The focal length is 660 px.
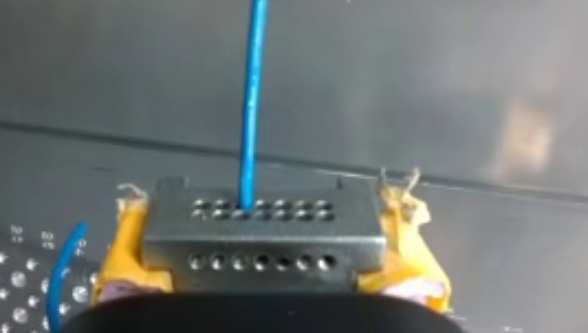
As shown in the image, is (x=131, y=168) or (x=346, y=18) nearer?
(x=346, y=18)

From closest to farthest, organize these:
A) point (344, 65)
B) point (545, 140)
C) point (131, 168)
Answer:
point (545, 140) → point (344, 65) → point (131, 168)

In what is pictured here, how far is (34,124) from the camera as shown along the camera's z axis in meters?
0.314

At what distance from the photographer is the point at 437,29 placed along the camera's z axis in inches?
9.28

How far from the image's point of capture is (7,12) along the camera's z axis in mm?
306

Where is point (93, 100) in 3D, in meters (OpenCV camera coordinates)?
(-0.091, -0.030, 0.297)

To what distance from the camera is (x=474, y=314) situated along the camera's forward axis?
25.0cm

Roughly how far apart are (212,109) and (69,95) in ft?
0.247

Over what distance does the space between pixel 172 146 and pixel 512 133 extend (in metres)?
0.139

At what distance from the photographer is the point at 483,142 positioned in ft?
0.778

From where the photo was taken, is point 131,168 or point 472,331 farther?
point 131,168

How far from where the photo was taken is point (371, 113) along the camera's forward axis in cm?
25.0

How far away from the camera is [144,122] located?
290mm

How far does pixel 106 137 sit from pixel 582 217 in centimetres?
19.8

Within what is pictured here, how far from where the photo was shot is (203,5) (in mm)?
268

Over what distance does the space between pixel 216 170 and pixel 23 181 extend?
0.111 m

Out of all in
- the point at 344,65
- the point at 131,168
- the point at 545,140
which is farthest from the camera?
the point at 131,168

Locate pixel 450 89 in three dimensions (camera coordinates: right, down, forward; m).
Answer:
(0.055, -0.027, 0.238)

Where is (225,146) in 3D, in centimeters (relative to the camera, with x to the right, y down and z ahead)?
(-2.9, -0.8, 27.7)

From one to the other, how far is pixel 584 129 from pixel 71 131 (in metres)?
0.216

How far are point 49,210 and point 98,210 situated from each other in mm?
30

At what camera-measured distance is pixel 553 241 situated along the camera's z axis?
23.5cm

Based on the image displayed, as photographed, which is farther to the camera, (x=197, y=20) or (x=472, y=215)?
(x=197, y=20)
